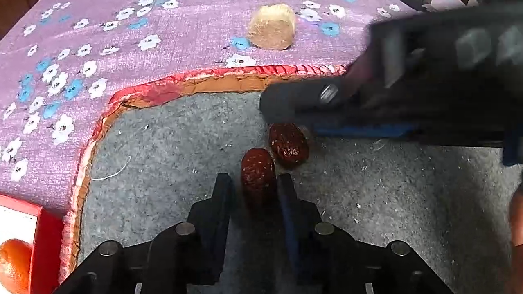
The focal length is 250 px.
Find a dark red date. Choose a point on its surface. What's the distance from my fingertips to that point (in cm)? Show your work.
Where the fingertips would meet: pixel (251, 188), depth ~ 13.1 cm
Dark red date: pixel (288, 142), depth ~ 13.4 cm
Ahead = object depth - fingertip depth = 13.4 - 13.1 = 0.3 cm
Right of the fingertips ~ 1.9 cm
Down from the fingertips ~ -2.4 cm
Total distance = sqrt(ahead**2 + right**2 + down**2) = sqrt(0.3**2 + 1.9**2 + (-2.4)**2) = 3.1 cm
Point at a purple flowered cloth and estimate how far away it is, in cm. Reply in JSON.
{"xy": [179, 1], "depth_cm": 26.0}
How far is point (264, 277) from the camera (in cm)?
10.4
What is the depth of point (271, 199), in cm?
12.3
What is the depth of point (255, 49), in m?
0.208
